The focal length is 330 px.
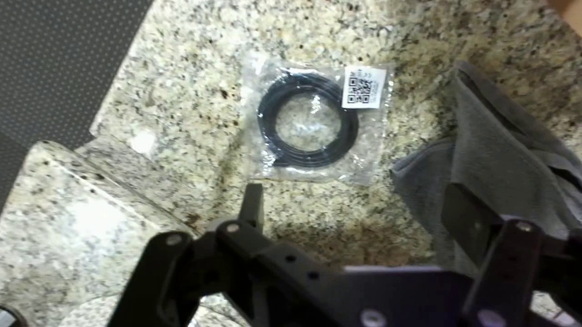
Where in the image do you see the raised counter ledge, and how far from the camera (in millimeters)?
(132,190), 436 millimeters

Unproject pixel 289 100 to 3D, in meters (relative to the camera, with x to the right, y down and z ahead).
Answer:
(-0.004, -0.085, 0.444)

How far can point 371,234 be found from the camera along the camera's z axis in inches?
20.62

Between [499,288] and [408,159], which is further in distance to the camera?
[408,159]

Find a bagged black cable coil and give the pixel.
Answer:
(273, 122)

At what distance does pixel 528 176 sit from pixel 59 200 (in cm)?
58.0

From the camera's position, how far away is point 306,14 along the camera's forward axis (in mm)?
399

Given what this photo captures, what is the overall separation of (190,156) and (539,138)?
1.538 ft

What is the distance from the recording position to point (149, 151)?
0.500m

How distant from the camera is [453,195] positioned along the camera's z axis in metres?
0.152

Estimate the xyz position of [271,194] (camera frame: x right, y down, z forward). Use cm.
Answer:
(-3.3, 4.7, 51.1)

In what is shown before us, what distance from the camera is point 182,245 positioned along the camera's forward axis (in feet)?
0.338

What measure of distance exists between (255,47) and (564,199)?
428mm

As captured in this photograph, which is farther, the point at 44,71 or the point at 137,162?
the point at 44,71

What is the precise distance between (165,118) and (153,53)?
9.0cm

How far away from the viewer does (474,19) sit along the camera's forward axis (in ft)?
1.276

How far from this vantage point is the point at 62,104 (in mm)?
1333

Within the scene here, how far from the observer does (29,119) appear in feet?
4.526

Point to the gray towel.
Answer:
(495,150)
